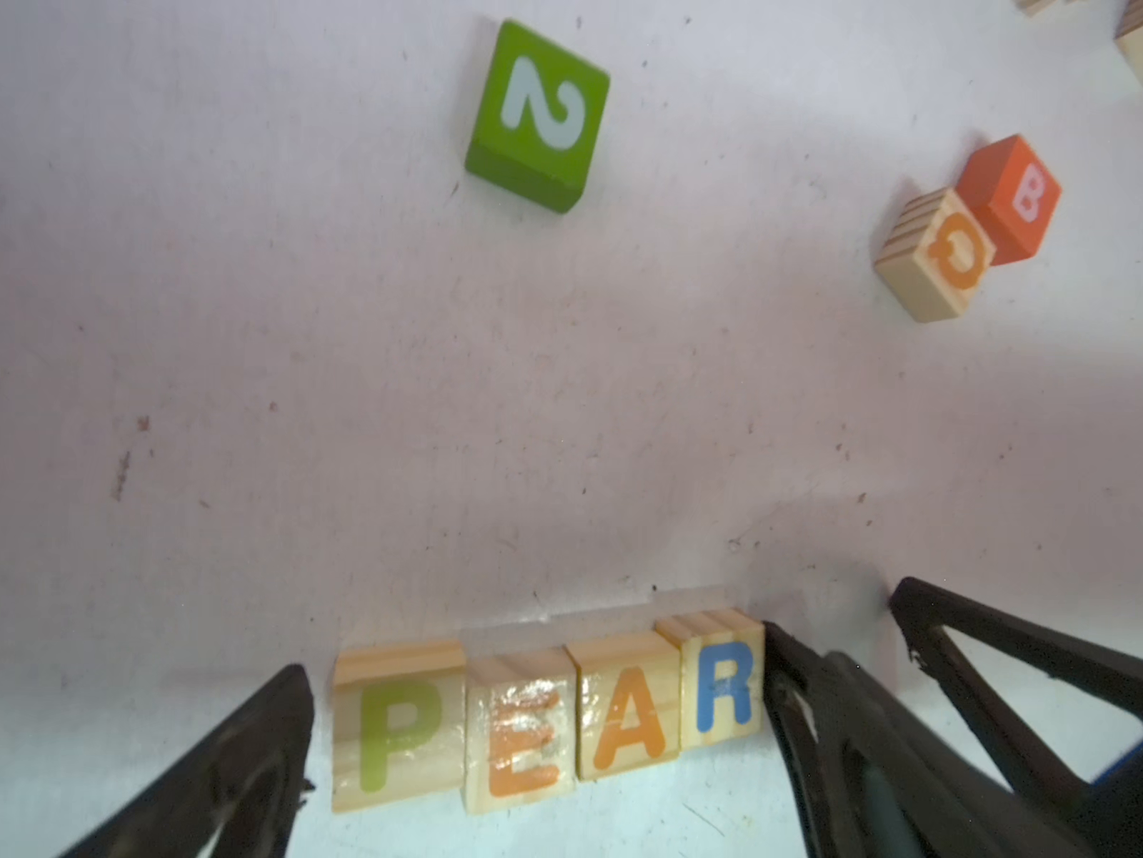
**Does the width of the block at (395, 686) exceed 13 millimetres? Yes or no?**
yes

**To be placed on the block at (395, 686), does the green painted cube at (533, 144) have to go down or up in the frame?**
down

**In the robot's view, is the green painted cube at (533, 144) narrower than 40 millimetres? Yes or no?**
yes

